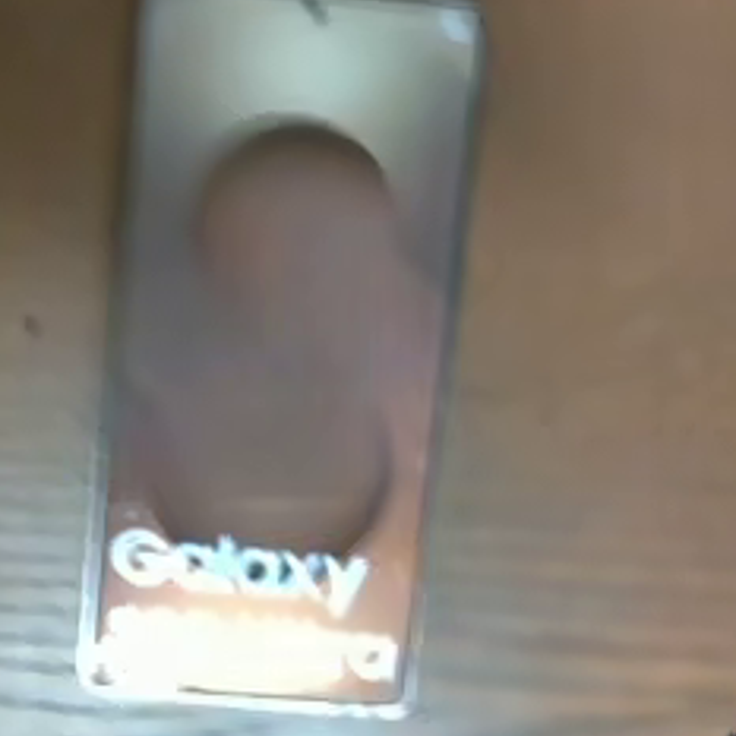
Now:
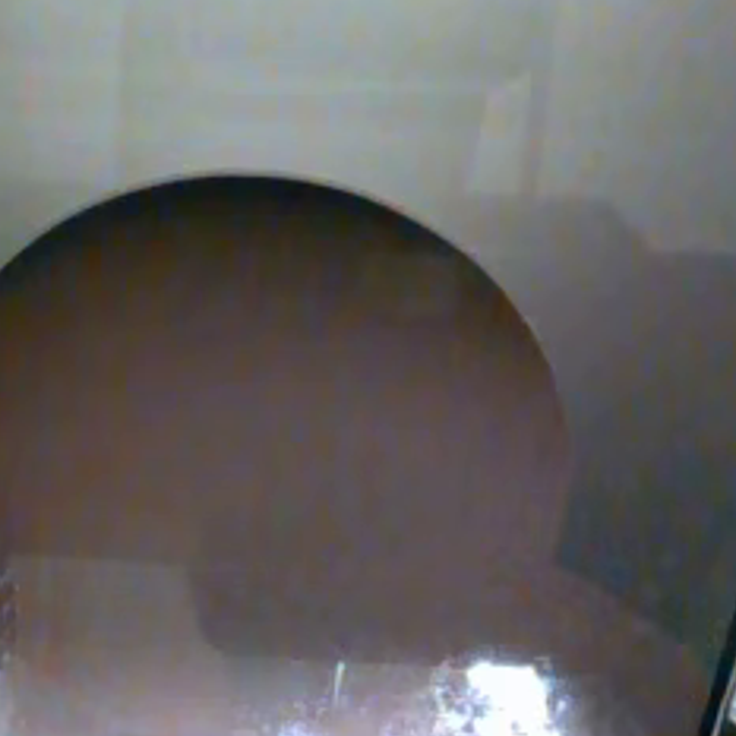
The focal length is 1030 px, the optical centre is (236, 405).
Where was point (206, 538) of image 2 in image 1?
[280, 239]
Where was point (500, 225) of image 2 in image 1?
[367, 137]
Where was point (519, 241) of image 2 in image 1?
[373, 141]
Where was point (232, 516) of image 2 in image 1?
[288, 230]
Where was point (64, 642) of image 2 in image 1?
[229, 280]
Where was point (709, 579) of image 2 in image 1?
[440, 259]
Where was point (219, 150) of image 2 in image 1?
[291, 112]
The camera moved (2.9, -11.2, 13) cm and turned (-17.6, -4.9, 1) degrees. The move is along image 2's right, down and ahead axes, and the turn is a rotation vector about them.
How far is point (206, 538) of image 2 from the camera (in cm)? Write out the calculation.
Same point in image 1: (280, 239)
Lens distortion: small
Without the rotation = (280, 239) rotated by (17.6, 4.9, -1) degrees = (373, -119)
Parallax in y = -119 - 538 = -657 px
Pixels from centre = -119 - 405 = -524 px
Depth = (focal length * move down - pixels from centre * move ahead) / parallax = (1030 * (-11.2) - (-524) * 13) / (-657) = (-11536 - (-6812)) / (-657) = -4724 / (-657) = 7.2 cm
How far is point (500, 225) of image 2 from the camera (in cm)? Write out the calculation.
Same point in image 1: (367, 137)
Lens distortion: small
Without the rotation = (367, 137) rotated by (17.6, 4.9, -1) degrees = (476, -255)
Parallax in y = -255 - 225 = -480 px
Pixels from centre = -255 - 405 = -660 px
Depth = (focal length * move down - pixels from centre * move ahead) / parallax = (1030 * (-11.2) - (-660) * 13) / (-480) = (-11536 - (-8580)) / (-480) = -2956 / (-480) = 6.2 cm
